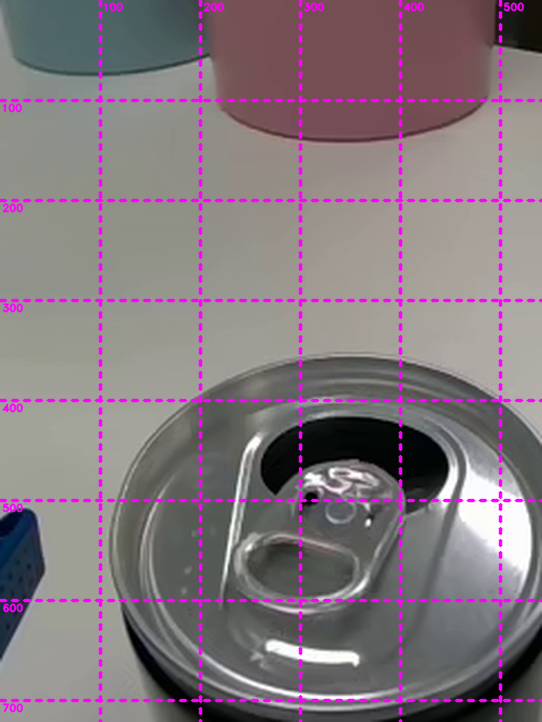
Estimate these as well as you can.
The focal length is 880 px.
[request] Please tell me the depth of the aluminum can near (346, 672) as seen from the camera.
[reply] The depth of the aluminum can near (346, 672) is 8.6 centimeters.
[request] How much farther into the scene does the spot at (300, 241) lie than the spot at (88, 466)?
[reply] The range offset of the spot at (300, 241) beyond the spot at (88, 466) is 8.6 centimeters.
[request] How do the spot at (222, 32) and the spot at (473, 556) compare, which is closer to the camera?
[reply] Looking at the spot at (222, 32) and the spot at (473, 556), the camera sits closer to the spot at (473, 556).
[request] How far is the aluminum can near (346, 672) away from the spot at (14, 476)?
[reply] Straight-line distance, the aluminum can near (346, 672) to the spot at (14, 476): 18.7 centimeters.
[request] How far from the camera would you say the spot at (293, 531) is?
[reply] The z-distance from the camera to the spot at (293, 531) is 9.8 centimeters.
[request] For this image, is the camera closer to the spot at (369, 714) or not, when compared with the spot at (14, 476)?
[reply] yes
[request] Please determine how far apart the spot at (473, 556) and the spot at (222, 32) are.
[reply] In the real scene, the spot at (473, 556) and the spot at (222, 32) are separated by 37.0 centimeters, point to point.
